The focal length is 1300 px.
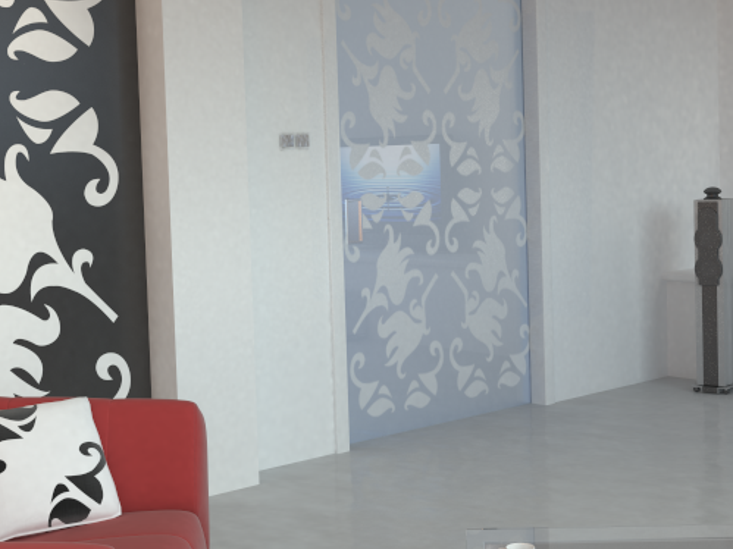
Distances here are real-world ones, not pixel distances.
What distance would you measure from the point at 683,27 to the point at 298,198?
3238mm

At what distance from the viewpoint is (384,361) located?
6598mm

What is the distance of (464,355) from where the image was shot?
6986 millimetres

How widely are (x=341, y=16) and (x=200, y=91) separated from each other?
3.75 ft

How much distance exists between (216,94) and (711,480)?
2.66m

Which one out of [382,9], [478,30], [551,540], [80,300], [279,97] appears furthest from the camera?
[478,30]

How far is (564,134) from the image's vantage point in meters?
7.31

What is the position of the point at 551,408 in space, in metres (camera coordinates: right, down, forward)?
(1.02, 0.74, 7.18)

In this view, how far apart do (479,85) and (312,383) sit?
1.93 meters

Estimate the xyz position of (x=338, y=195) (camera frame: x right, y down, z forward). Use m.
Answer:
(-0.13, -0.38, 6.20)

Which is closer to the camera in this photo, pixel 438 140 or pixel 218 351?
pixel 218 351

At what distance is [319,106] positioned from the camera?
612 cm

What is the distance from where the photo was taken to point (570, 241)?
24.2 feet

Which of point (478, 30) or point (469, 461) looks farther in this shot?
point (478, 30)

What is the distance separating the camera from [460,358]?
6.96m

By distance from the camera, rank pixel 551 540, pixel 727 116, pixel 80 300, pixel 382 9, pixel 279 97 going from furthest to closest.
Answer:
1. pixel 727 116
2. pixel 382 9
3. pixel 279 97
4. pixel 80 300
5. pixel 551 540

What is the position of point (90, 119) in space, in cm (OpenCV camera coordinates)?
(-113, -63, 534)

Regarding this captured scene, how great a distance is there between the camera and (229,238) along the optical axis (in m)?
5.58

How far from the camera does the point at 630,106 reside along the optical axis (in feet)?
25.3

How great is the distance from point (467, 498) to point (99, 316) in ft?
5.55

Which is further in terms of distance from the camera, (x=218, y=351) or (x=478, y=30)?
(x=478, y=30)

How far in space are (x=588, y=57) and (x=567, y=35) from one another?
0.21 metres

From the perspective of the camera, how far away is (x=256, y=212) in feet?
19.4
